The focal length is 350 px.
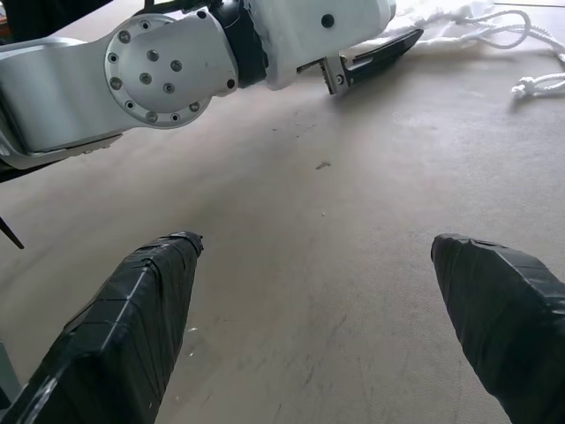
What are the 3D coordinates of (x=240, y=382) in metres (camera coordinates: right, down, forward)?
(-0.015, 0.062, 0.128)

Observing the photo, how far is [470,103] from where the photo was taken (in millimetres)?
202

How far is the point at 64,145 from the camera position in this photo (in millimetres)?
175

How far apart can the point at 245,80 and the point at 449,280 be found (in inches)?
6.41

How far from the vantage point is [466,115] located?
19.6cm

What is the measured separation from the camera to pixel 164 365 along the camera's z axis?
74 millimetres

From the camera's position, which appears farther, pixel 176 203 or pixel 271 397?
pixel 176 203

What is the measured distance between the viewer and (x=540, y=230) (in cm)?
13.6

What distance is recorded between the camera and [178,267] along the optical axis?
0.280ft

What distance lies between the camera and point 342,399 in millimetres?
116

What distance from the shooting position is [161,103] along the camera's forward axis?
18.2 cm

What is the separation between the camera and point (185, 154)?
23.3 cm

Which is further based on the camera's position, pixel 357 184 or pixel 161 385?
pixel 357 184

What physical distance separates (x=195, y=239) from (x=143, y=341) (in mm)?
38

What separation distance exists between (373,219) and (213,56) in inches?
4.64

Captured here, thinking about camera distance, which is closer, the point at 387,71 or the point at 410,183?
the point at 410,183

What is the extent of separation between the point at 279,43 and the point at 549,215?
0.475 ft

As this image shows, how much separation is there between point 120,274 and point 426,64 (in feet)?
0.820

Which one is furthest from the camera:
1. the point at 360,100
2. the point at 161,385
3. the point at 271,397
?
the point at 360,100

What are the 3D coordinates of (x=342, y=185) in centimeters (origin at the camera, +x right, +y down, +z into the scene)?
(3.2, -1.6, 18.0)

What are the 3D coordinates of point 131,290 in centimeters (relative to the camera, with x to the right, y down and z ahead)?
(-2.8, 1.4, 6.6)

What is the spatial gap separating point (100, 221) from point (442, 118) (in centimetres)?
21.3

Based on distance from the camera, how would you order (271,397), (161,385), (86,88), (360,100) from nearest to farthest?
(161,385) → (271,397) → (86,88) → (360,100)
